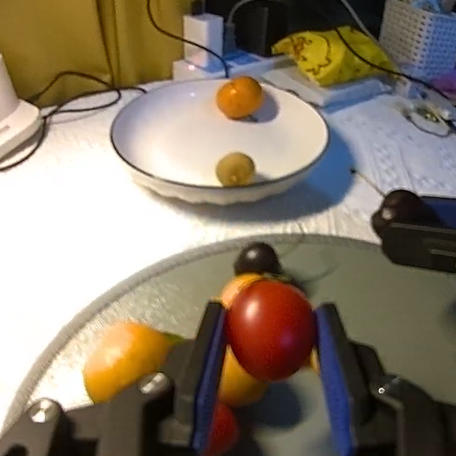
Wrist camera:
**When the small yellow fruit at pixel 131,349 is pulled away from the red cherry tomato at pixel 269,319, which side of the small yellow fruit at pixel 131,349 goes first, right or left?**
left

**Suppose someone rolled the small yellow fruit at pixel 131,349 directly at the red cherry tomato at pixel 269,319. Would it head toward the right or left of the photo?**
right

